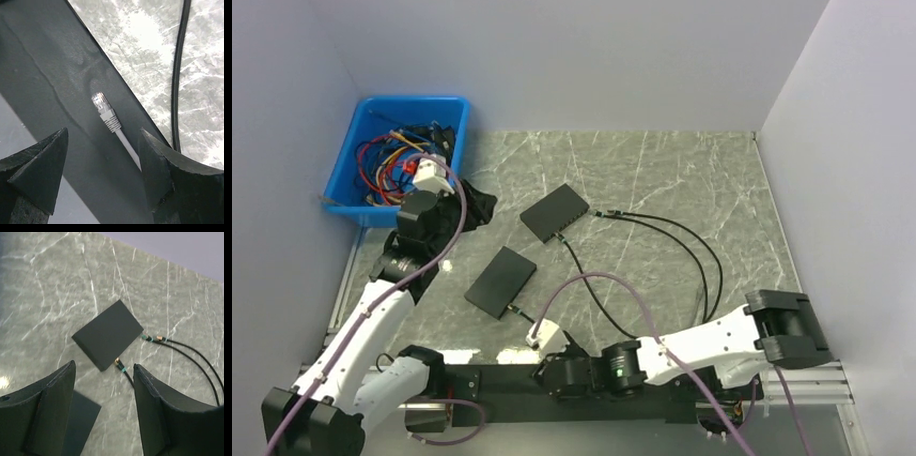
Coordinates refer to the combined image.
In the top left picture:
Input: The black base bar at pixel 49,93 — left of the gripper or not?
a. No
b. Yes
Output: b.
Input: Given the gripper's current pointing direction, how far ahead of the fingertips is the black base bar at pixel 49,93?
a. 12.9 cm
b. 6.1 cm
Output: b.
